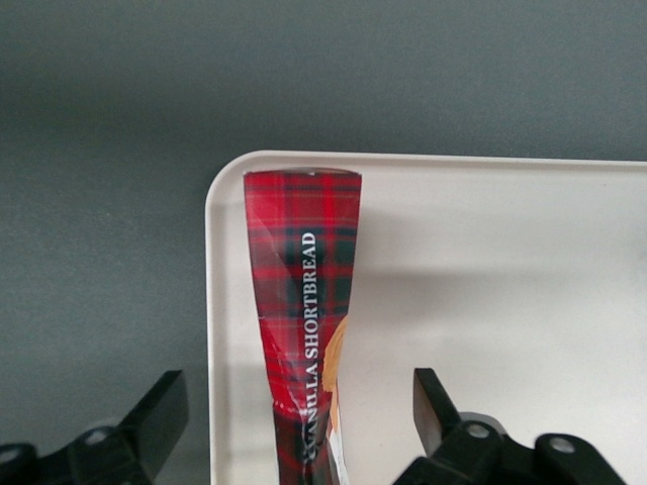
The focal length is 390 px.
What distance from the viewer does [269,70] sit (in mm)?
229

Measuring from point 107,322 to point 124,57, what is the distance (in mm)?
147

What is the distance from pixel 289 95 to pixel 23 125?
0.143m

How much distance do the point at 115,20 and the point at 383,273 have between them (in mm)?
208

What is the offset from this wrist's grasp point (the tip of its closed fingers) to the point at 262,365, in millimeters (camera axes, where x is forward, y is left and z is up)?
(65, 25, -16)

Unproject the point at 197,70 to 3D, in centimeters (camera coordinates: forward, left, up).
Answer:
(22.2, 7.3, 10.1)

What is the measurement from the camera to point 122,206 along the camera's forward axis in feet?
0.707

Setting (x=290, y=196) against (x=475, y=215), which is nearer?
(x=290, y=196)

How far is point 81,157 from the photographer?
8.33 inches

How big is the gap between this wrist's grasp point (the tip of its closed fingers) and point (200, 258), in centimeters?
9.6

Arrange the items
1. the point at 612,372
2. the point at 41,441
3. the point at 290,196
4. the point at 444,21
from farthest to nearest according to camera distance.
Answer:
the point at 612,372 → the point at 444,21 → the point at 41,441 → the point at 290,196

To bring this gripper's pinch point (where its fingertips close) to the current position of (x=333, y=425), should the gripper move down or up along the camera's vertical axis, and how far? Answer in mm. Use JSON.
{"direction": "down", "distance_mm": 21}

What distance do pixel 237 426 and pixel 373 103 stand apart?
0.685 feet

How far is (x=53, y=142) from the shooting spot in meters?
0.209

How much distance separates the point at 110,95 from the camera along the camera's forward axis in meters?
0.214

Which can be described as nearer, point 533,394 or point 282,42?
point 282,42

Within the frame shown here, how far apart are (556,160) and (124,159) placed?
26.5cm

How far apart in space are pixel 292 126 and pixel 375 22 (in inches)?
3.33

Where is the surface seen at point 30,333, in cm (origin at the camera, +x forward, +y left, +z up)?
(20.8, 15.8, -4.6)

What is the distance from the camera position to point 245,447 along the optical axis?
8.89 inches

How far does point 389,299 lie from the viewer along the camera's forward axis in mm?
241

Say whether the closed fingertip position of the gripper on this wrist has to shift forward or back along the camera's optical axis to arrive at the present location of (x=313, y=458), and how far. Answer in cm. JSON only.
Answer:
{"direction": "back", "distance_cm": 3.3}

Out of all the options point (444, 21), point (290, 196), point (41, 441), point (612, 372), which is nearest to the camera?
point (290, 196)

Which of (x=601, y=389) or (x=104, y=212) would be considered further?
(x=601, y=389)

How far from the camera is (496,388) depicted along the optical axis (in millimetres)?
254

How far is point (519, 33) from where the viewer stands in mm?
257

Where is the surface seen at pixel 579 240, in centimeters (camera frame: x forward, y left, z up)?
(26.4, -17.2, 0.5)
